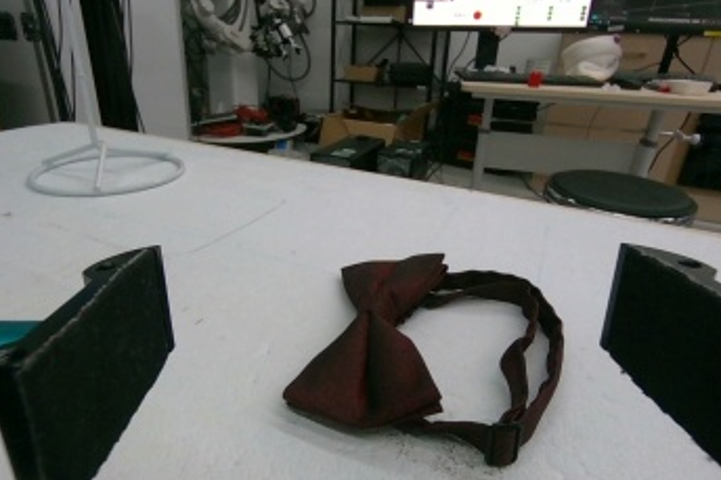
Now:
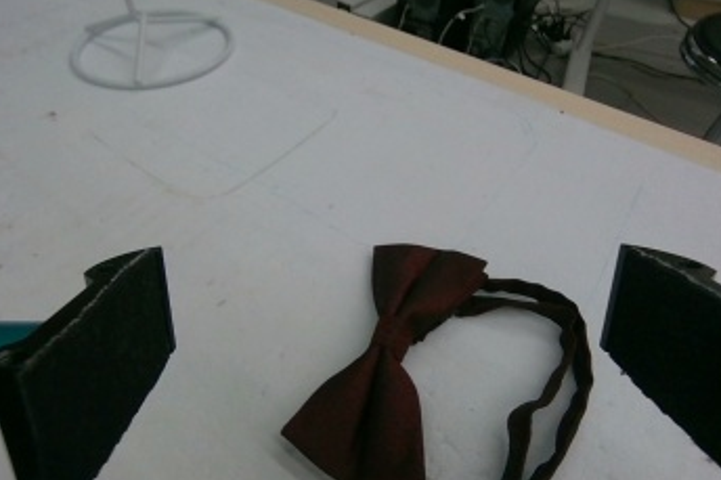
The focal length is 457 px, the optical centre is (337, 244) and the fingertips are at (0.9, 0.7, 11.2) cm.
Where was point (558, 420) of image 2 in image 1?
[544, 356]
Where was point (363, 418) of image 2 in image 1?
[366, 366]
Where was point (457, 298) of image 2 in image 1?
[427, 279]
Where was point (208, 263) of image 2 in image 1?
[181, 296]
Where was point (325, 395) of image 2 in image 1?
[325, 356]
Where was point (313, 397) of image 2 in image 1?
[312, 361]
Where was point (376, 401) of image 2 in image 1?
[374, 352]
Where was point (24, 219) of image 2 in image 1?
out of view
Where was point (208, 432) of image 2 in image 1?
[200, 417]
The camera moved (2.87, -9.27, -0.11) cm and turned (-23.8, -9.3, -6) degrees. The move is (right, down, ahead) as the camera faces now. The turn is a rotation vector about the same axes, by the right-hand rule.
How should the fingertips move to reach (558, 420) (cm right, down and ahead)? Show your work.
Same point in image 1: (544, 356)
Lens distortion: small
With the camera's turn undone = (544, 356) rotated by (23.8, 9.3, 6) degrees = (631, 191)
Parallax in y = 191 - 420 = -229 px
Pixels from centre = 191 - 244 = -53 px
Depth = (focal length * move down - pixels from centre * move ahead) / parallax = (457 * (-9.27) - (-53) * (-0.11)) / (-229) = (-4236.39 - 5.83) / (-229) = -4242.22 / (-229) = 18.5 cm
Right of the camera = (x - centre x) * depth / focal length = (558 - 337) * 18.5 / 457 = 8.9 cm
Down from the camera = (y - centre y) * depth / focal length = (420 - 244) * 18.5 / 457 = 7.1 cm
Offset = (right, down, depth) - fingertips = (8.9, 7.1, 18.5) - (0.9, 0.7, 11.2) = (8.0, 6.4, 7.3) cm
Would closing now pinch that exact spot? no
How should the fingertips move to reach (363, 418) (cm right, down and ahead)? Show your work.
Same point in image 1: (366, 366)
Lens distortion: small
With the camera's turn undone = (366, 366) rotated by (23.8, 9.3, 6) degrees = (438, 180)
Parallax in y = 180 - 418 = -238 px
Pixels from centre = 180 - 244 = -64 px
Depth = (focal length * move down - pixels from centre * move ahead) / parallax = (457 * (-9.27) - (-64) * (-0.11)) / (-238) = (-4236.39 - 7.04) / (-238) = -4243.43 / (-238) = 17.8 cm
Right of the camera = (x - centre x) * depth / focal length = (363 - 337) * 17.8 / 457 = 1.0 cm
Down from the camera = (y - centre y) * depth / focal length = (418 - 244) * 17.8 / 457 = 6.8 cm
Offset = (right, down, depth) - fingertips = (1.0, 6.8, 17.8) - (0.9, 0.7, 11.2) = (0.1, 6.1, 6.6) cm
Would closing now pinch that exact spot? no
